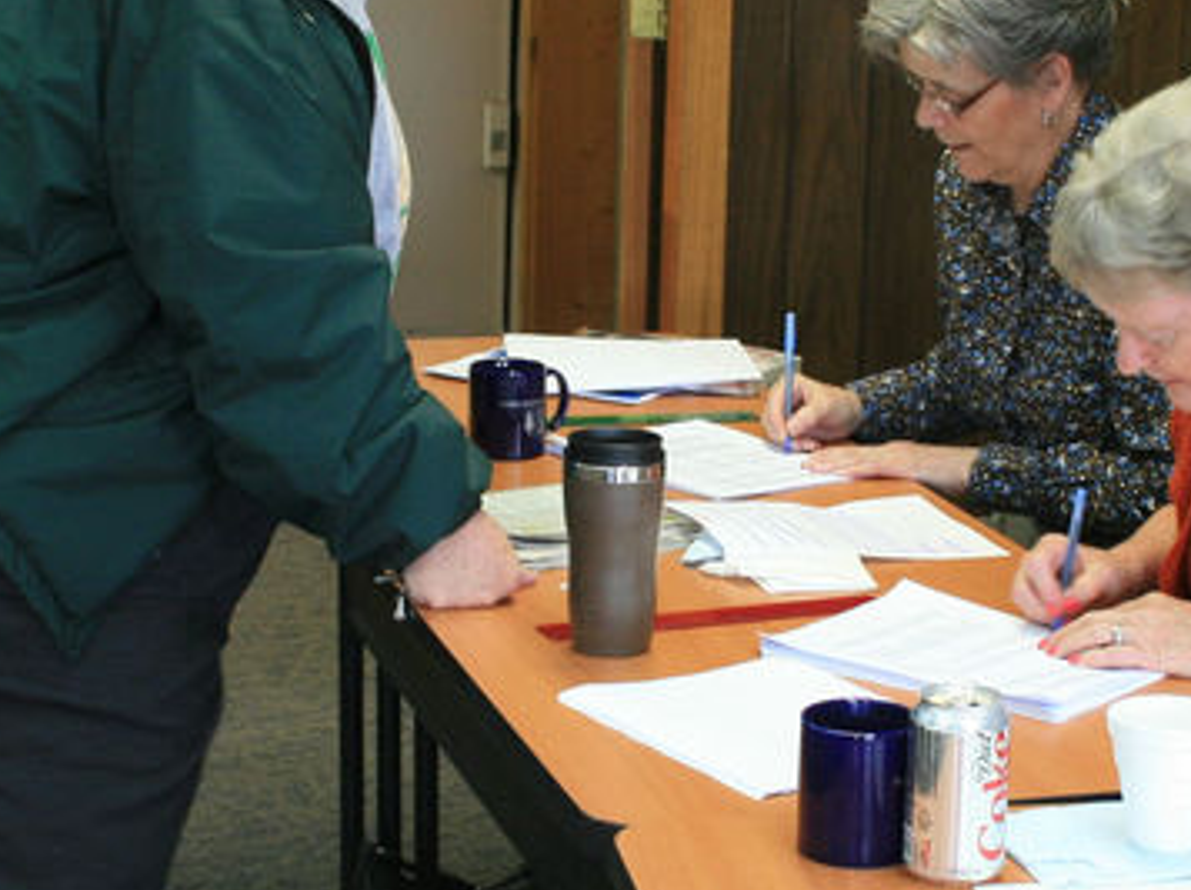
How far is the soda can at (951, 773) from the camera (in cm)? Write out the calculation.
Opposite edges: (963, 684), (953, 884)
Physical size ≈ 12.9 cm
Size in the image = √((963 − 953)² + (884 − 684)²) = 200 px
Focal length ≈ 2370 px
Distance from the camera = focal length × physical size ÷ size in the image = 2370 × 12.9 ÷ 200 = 152.9 cm
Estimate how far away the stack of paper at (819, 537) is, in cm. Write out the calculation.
Opposite edges: (684, 556), (1001, 546)
Physical size ≈ 31.3 cm
Size in the image = √((1001 − 684)² + (556 − 546)²) = 317 px
Distance from the camera = focal length × physical size ÷ size in the image = 2370 × 31.3 ÷ 317 = 234.0 cm
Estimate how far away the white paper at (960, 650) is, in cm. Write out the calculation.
Opposite edges: (762, 645), (1158, 678)
Physical size ≈ 33.2 cm
Size in the image = √((1158 − 762)² + (678 − 645)²) = 397 px
Distance from the camera = focal length × physical size ÷ size in the image = 2370 × 33.2 ÷ 397 = 198.2 cm
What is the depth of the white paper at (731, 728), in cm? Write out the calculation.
Opposite edges: (575, 686), (794, 793)
Physical size ≈ 18.8 cm
Size in the image = √((794 − 575)² + (793 − 686)²) = 244 px
Distance from the camera = focal length × physical size ÷ size in the image = 2370 × 18.8 ÷ 244 = 182.6 cm
